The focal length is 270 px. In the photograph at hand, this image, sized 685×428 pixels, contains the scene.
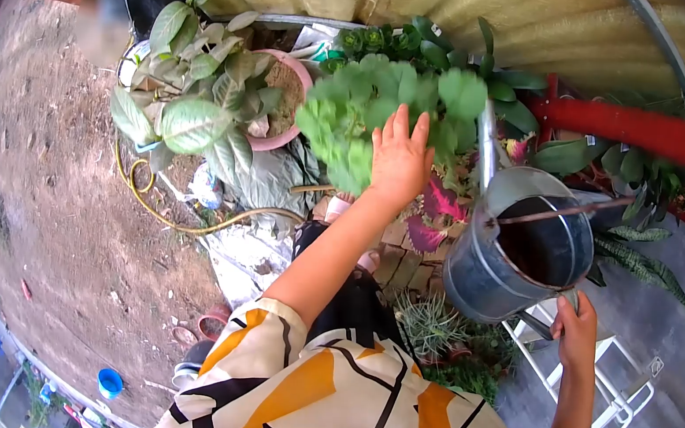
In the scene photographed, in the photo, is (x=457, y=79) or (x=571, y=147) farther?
(x=571, y=147)

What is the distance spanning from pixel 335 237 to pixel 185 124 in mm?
234

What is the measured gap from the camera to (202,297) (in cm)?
141.8

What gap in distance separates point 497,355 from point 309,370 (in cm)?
217.2

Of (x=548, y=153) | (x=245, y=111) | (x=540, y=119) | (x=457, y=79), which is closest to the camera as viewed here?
(x=457, y=79)

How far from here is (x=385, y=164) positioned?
373mm

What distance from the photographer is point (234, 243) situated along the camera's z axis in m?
1.307

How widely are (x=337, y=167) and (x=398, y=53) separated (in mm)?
498

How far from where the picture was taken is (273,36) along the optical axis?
101.0 centimetres

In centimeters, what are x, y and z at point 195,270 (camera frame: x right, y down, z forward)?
(-83.2, 31.4, 135.3)

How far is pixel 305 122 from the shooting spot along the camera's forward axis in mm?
452

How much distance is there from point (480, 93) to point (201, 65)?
41.3cm

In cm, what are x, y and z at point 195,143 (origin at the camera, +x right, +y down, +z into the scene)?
(-12.7, -6.2, 20.4)

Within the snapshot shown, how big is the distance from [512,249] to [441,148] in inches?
10.51

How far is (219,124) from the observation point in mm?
196

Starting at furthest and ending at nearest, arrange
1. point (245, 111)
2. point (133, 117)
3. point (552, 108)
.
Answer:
point (552, 108), point (245, 111), point (133, 117)

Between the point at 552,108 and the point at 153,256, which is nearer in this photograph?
the point at 552,108

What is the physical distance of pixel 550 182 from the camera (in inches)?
13.77

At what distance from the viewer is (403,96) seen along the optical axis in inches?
17.62

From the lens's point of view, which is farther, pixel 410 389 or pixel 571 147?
pixel 571 147

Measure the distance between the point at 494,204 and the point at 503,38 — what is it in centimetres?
68.6

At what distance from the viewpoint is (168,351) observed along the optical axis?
153.5 centimetres

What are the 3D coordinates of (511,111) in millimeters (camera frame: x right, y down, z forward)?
(486, -299, 632)
